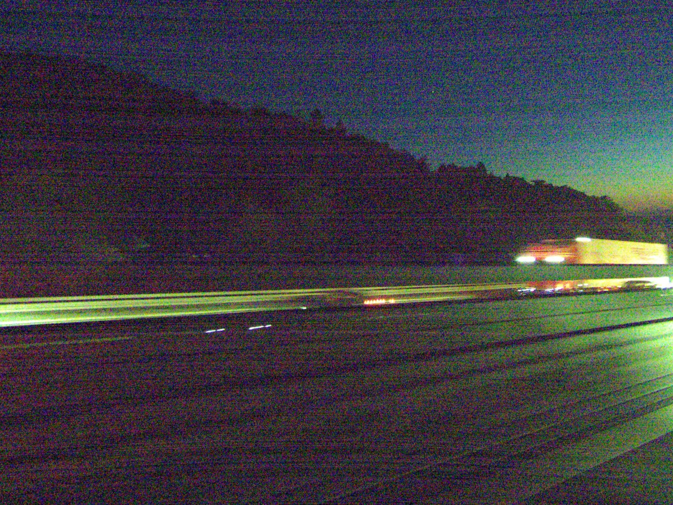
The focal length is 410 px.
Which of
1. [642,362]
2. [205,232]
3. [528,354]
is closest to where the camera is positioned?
[528,354]

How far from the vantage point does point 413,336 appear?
10.5ft

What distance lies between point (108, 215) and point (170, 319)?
4439 centimetres

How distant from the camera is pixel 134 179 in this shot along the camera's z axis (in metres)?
72.0

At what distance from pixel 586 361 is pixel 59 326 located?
497cm

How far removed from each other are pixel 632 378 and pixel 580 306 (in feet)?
5.88

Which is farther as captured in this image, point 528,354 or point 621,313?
point 621,313

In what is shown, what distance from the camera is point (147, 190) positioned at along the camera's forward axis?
7488 cm

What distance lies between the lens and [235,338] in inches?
94.3

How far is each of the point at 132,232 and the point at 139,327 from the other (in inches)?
2865

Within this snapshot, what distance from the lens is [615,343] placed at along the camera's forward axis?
498 cm

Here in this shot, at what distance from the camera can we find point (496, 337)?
3.76 m

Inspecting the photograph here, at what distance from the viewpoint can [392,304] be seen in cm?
321

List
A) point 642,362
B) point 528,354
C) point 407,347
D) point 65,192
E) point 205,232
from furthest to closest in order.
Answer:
point 205,232
point 65,192
point 642,362
point 528,354
point 407,347

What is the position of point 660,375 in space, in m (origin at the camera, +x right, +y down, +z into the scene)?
(4.25, 1.56, 5.62)

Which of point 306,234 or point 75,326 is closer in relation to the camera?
point 75,326

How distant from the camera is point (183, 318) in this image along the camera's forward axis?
237 centimetres

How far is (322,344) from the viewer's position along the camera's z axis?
2739mm

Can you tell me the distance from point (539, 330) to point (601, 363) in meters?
1.86

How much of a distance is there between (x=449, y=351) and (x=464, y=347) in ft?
0.57

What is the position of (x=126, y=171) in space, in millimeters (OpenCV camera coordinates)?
(-39125, -14565, 75665)

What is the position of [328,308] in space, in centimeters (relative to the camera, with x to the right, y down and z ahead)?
(-6, 38, 293)

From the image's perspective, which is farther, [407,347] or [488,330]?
[488,330]
